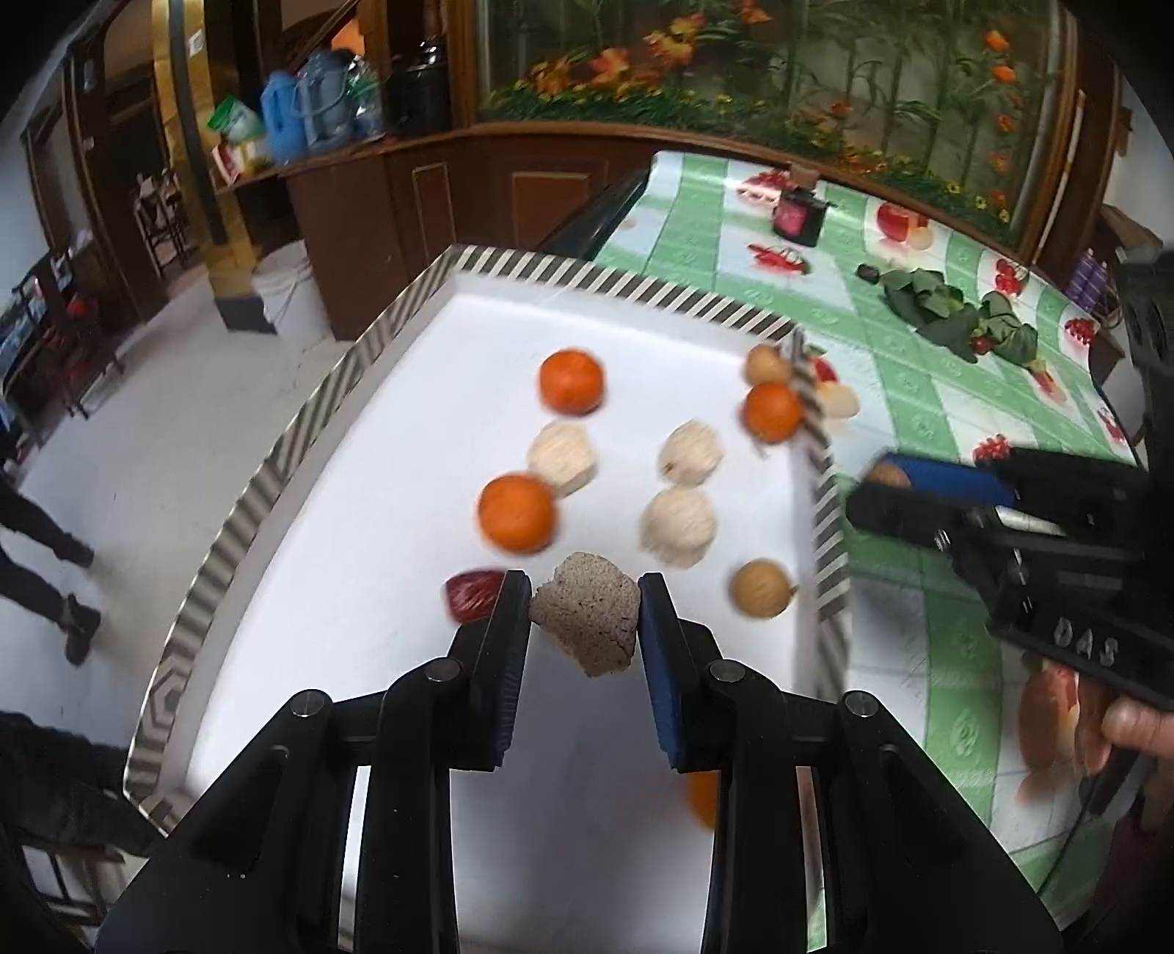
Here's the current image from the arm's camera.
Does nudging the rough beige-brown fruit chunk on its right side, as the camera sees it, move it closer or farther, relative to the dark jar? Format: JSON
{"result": "farther"}

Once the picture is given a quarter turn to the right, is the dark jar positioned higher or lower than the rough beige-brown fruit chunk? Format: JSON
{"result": "lower"}

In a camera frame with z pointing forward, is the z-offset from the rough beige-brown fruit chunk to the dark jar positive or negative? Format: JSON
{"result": "positive"}

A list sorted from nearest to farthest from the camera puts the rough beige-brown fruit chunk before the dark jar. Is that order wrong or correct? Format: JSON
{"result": "correct"}

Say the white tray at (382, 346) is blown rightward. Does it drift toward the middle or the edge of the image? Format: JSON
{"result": "the middle"}

